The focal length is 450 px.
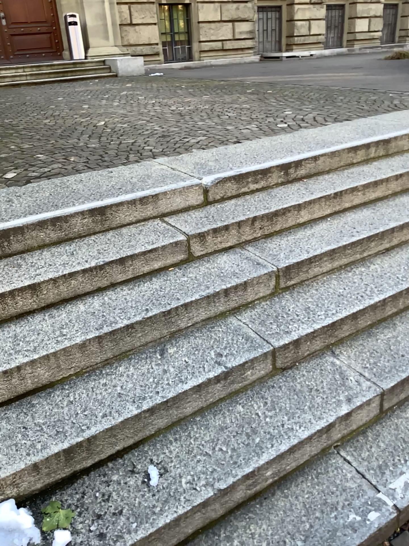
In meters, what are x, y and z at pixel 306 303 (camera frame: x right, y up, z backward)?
(0.51, -0.18, -2.21)

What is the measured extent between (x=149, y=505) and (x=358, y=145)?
2810mm

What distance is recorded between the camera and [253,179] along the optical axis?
9.31 feet

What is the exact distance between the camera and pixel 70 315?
1.93m

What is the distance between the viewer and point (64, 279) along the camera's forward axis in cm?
201

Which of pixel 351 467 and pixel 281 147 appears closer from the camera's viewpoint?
pixel 351 467

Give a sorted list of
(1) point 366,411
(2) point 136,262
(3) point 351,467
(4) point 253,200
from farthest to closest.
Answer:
1. (4) point 253,200
2. (2) point 136,262
3. (1) point 366,411
4. (3) point 351,467

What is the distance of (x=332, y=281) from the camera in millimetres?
2385

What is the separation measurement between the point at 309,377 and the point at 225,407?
40cm

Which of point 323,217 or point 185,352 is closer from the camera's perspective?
point 185,352

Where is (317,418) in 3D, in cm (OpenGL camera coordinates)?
(44, -58, -174)

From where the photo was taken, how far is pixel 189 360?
1867 mm

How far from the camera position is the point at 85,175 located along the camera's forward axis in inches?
114

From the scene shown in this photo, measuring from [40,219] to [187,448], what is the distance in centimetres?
129

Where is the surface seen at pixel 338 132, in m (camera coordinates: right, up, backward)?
(1.08, 1.08, -3.60)

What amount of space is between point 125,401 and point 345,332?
1101 millimetres

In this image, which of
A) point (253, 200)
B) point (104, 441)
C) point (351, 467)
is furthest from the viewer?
point (253, 200)

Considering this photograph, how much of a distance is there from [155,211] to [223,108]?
2871 millimetres

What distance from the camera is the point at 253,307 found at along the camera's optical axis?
2193 mm

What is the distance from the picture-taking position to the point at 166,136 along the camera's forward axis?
383cm

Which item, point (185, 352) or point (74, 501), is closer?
point (74, 501)

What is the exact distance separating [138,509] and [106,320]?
2.45 feet

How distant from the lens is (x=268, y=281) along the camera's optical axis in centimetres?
225
